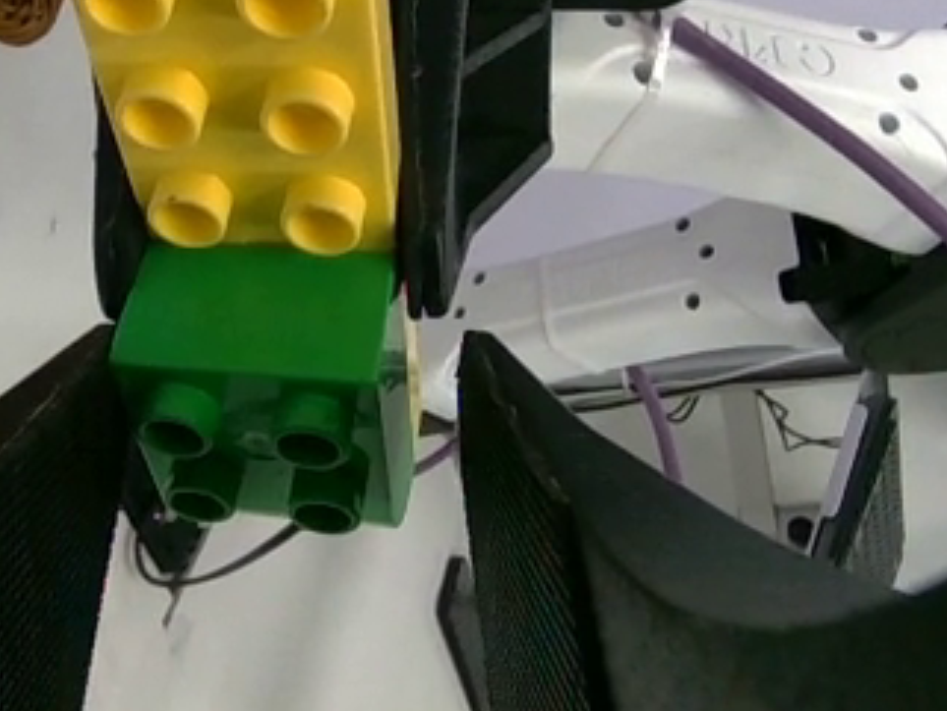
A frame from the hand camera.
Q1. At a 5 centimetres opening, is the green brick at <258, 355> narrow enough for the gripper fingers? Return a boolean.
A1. true

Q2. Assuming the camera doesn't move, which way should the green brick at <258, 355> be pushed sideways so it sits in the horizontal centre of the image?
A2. right

